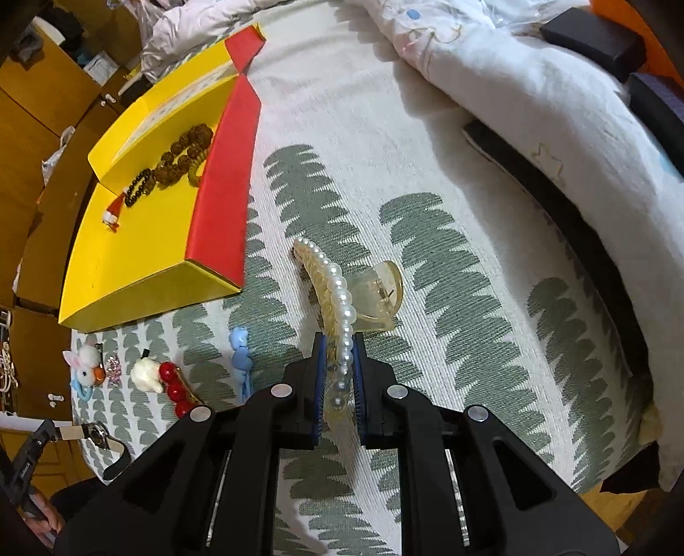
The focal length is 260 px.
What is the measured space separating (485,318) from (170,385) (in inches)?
9.39

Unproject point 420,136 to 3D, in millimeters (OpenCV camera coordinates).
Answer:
(71, -118, 198)

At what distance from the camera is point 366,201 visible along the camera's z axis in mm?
183

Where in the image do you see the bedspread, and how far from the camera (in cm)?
[449,278], 15.5 cm

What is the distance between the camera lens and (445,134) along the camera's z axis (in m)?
0.194

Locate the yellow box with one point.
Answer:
(128, 282)

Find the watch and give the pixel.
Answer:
(96, 432)

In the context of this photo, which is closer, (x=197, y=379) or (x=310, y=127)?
(x=197, y=379)

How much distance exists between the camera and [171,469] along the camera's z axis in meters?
0.045

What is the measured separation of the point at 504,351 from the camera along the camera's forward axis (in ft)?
0.439

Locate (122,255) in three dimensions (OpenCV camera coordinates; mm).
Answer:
(-280, -24, 259)

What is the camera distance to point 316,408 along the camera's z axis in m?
0.073

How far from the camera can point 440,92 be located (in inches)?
8.08

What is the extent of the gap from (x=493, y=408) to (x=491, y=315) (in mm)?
58

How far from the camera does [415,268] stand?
16.1cm

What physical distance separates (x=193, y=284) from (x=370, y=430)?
5.63 inches

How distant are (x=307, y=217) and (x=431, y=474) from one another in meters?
0.174

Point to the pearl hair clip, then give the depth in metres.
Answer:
(338, 300), 0.123 metres

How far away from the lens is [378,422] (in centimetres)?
7.0

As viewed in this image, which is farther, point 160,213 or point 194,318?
point 160,213

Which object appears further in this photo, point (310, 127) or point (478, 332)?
point (310, 127)
